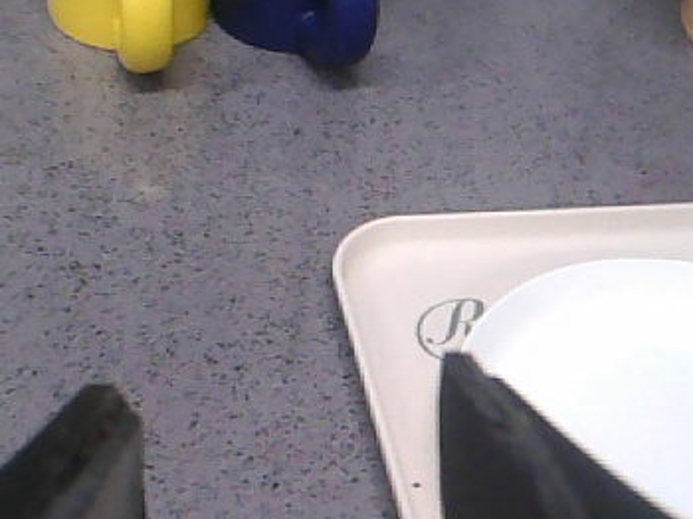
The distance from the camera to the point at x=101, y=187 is 41.3 centimetres.
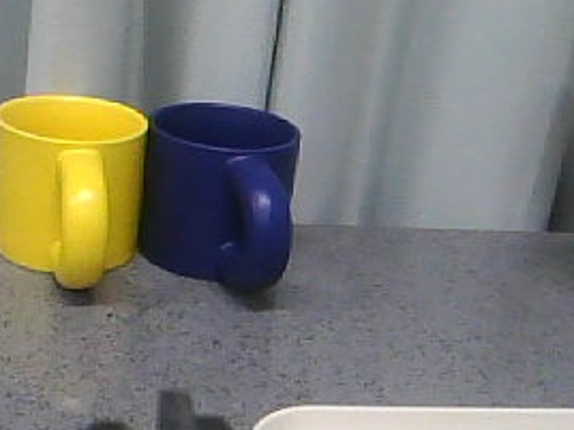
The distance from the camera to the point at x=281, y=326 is 56.7 centimetres.
